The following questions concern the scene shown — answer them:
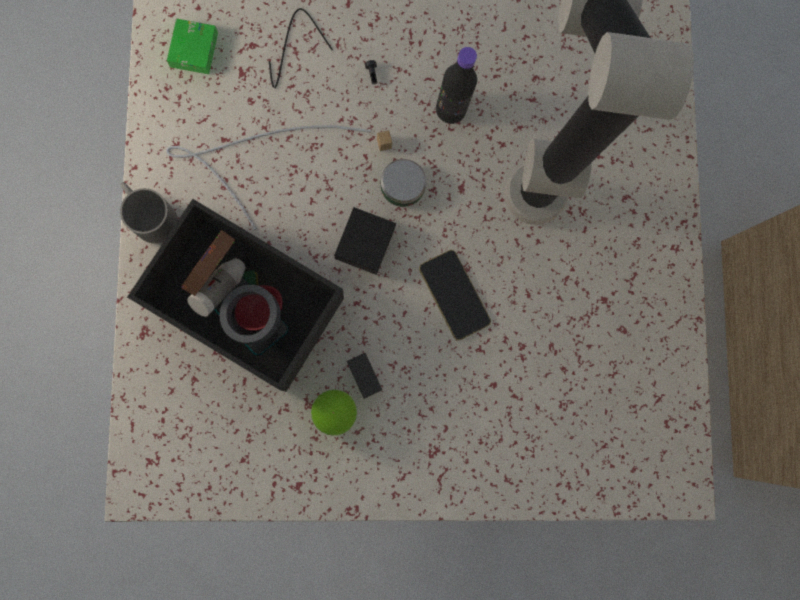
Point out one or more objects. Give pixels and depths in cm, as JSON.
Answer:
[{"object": "block", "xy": [364, 375], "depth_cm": 141.7}]

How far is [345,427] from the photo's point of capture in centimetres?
136.2

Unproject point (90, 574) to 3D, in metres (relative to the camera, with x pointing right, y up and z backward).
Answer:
(-0.789, -0.700, -2.006)

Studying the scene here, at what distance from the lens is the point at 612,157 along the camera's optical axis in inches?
59.86

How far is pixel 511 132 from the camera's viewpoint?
1516 mm

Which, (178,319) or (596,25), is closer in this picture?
(596,25)

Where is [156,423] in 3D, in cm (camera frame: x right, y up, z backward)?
(-43.5, -22.0, -140.4)

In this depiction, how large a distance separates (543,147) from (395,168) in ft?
0.958

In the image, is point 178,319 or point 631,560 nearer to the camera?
point 178,319

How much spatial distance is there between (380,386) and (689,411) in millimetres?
576

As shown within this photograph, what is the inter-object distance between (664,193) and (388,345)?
0.608m

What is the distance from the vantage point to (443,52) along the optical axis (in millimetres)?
1532

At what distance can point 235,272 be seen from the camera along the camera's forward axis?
4.479ft

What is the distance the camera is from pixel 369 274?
146.3cm

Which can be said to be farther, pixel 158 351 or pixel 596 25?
pixel 158 351

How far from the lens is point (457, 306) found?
145.5cm

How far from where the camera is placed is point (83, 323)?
6.867 feet

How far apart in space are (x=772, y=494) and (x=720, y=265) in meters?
0.638
